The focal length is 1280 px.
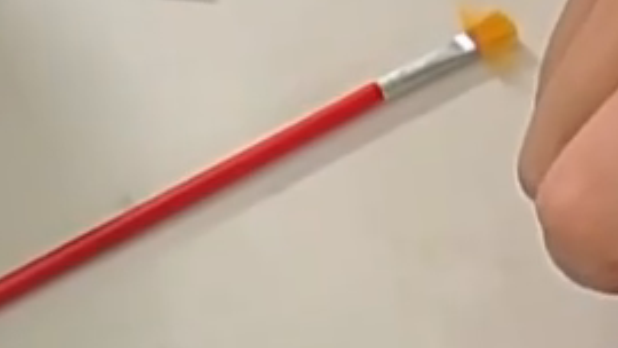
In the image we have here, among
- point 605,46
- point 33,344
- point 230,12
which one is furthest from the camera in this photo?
point 230,12

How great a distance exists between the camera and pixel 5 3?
0.40 meters

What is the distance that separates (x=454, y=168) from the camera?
1.171 ft

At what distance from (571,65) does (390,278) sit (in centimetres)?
13.3

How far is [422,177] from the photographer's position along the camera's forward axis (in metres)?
0.36

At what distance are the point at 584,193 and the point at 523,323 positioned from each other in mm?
138

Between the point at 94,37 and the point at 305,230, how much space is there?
0.317 feet

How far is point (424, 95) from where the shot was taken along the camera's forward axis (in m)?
0.37

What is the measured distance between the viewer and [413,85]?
1.214 feet

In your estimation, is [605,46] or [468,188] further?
[468,188]

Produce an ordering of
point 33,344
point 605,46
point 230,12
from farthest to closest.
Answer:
point 230,12 → point 33,344 → point 605,46

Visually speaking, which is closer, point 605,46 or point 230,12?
point 605,46

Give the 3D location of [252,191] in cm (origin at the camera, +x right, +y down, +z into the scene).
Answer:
(-1.6, 0.5, 35.8)

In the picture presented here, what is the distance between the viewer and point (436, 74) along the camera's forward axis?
37.2 cm

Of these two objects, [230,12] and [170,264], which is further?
[230,12]

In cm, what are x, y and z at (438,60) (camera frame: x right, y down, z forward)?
(3.7, -3.3, 37.3)

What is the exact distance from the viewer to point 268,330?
13.30 inches

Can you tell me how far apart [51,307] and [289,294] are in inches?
2.52

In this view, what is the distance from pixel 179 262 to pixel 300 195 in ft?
0.13

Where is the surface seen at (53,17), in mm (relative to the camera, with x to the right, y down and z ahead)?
(-79, -48, 396)

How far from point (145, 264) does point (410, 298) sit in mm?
73

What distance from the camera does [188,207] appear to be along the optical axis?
1.167 feet

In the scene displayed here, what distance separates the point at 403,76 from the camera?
370 millimetres
